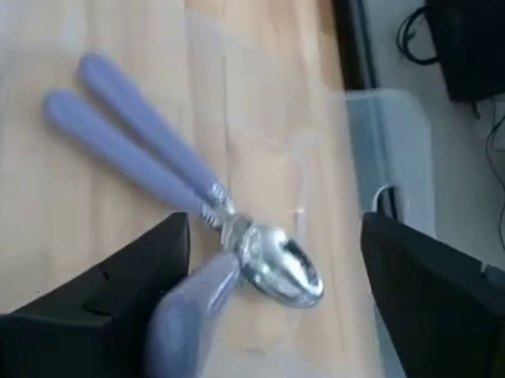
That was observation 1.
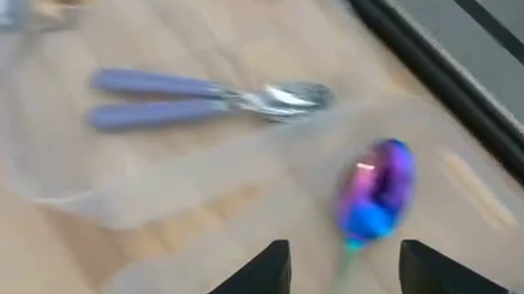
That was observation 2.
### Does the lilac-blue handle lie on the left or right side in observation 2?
left

